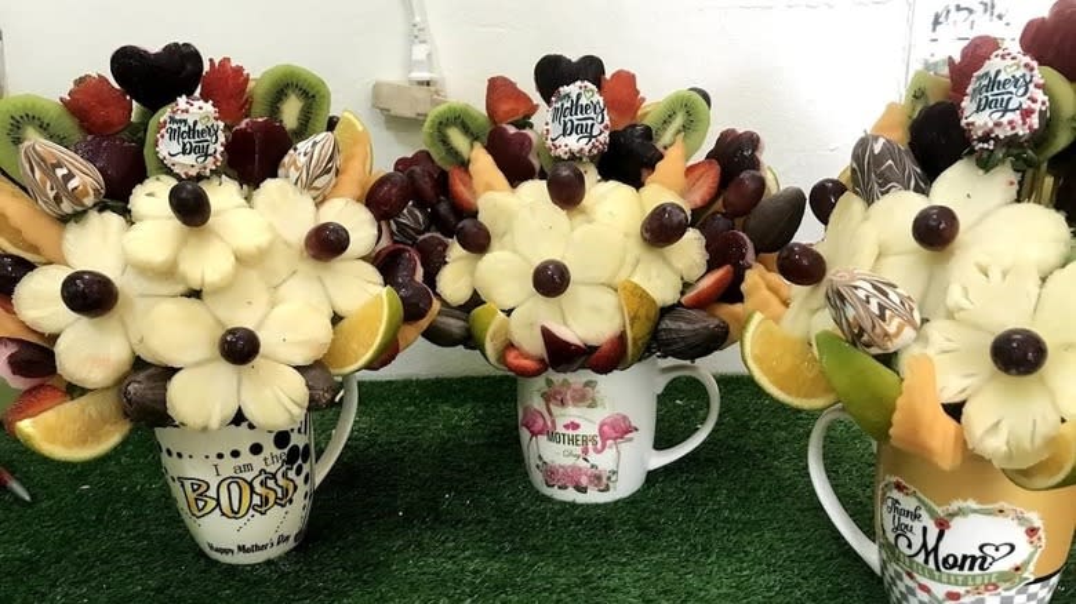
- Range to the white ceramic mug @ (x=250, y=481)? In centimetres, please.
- Approximately 90.6 cm.
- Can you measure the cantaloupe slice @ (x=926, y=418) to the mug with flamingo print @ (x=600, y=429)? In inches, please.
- Somewhere around 10.7 in.
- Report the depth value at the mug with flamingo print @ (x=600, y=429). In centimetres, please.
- It's 97.4 cm away.
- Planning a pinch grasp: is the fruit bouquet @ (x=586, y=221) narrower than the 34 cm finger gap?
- yes
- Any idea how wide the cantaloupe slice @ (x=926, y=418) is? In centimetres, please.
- About 2.9 cm.
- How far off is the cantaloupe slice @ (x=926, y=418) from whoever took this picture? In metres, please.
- About 0.750 m.
